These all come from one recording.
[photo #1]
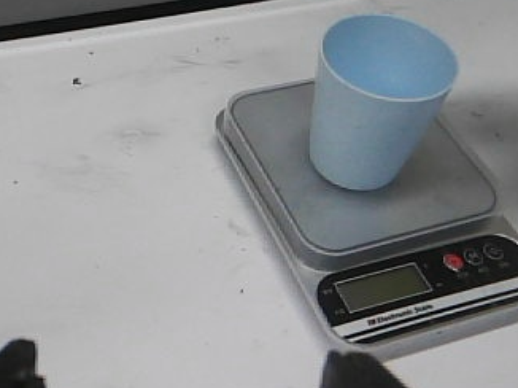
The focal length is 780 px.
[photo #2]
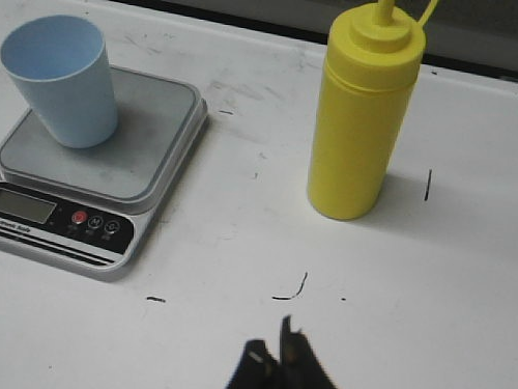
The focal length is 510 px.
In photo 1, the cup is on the right.
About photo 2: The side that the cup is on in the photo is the left.
